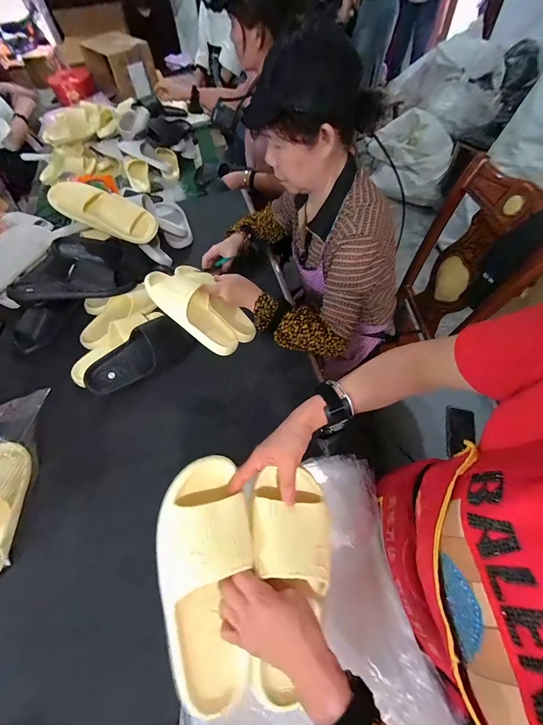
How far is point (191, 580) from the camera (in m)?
0.291
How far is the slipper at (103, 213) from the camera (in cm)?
82.0
